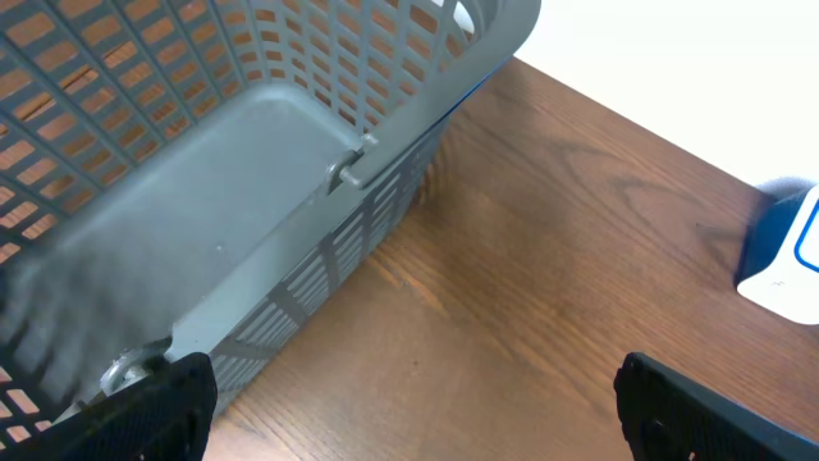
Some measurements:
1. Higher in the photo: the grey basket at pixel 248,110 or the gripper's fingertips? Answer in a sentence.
The grey basket at pixel 248,110 is higher in the photo.
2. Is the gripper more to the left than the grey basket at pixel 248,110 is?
no
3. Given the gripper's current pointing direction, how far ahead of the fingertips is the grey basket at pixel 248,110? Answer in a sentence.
The along-axis distance from the fingertips to the grey basket at pixel 248,110 works out to 40.3 cm.
